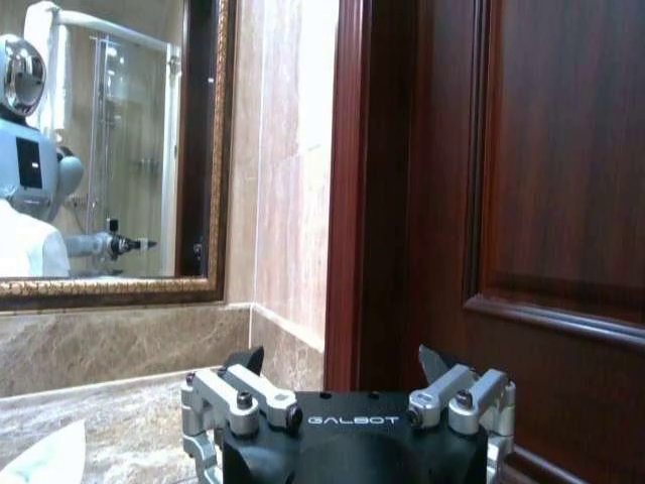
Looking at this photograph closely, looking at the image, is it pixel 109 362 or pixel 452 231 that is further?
pixel 109 362

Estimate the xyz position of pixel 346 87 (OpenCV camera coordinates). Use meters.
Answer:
(0.034, -0.202, 0.552)

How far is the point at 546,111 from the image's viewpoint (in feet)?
1.330

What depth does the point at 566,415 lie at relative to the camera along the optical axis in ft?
1.243

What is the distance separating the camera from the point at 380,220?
54.9cm

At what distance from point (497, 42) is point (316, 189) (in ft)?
1.153

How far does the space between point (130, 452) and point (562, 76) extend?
71.9cm

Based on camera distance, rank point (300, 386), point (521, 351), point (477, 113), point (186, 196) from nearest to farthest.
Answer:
point (521, 351)
point (477, 113)
point (300, 386)
point (186, 196)

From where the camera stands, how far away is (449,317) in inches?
20.02

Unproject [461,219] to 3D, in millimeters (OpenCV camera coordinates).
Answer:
(206, -32, 497)

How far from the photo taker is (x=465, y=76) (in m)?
0.498

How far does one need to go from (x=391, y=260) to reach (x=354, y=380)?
0.163m

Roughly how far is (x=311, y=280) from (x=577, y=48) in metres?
0.481

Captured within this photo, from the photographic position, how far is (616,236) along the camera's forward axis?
1.137 ft

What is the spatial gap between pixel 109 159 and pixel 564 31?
3.835ft

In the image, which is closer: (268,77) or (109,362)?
(109,362)

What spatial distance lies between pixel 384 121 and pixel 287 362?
1.360ft

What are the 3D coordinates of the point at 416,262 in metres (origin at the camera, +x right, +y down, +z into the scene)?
(0.156, 0.020, 0.562)

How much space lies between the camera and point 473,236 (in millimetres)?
483

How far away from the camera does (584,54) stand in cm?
37.5

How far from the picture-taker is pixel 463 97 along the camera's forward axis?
500 mm

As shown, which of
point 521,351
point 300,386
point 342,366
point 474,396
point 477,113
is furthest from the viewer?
point 300,386
